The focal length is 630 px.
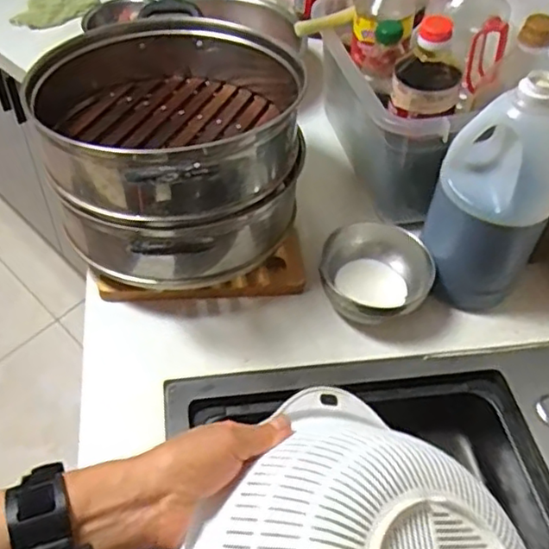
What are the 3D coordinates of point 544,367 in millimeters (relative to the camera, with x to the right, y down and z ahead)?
(291, 98, 738)

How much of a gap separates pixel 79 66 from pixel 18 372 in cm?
99.6

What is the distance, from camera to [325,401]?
51.6 centimetres

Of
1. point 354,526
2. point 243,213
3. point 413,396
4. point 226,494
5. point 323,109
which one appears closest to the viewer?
point 354,526

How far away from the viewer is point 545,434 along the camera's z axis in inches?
27.66

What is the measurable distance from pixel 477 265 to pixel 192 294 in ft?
1.070

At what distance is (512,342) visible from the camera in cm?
75.7

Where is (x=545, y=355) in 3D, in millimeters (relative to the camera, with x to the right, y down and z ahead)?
(296, 86, 747)

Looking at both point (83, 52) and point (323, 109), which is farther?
point (323, 109)

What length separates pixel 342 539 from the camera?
1.254 feet

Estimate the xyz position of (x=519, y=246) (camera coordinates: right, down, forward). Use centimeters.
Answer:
(25.7, -3.2, 70.1)

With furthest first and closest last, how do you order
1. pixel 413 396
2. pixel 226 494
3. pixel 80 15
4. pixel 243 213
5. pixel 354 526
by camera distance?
pixel 80 15 > pixel 413 396 > pixel 243 213 > pixel 226 494 > pixel 354 526

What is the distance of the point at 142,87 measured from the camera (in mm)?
818

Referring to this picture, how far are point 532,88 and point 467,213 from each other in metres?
0.151

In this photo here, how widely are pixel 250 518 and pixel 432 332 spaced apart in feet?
1.352

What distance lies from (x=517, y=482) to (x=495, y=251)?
0.246 meters

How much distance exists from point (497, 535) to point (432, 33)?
18.29 inches

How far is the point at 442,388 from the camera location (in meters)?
0.733

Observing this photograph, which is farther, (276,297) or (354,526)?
(276,297)

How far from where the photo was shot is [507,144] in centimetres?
66.0

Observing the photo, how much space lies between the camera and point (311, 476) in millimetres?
409

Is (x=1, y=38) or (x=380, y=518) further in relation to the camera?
(x=1, y=38)

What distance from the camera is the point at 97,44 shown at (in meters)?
0.753
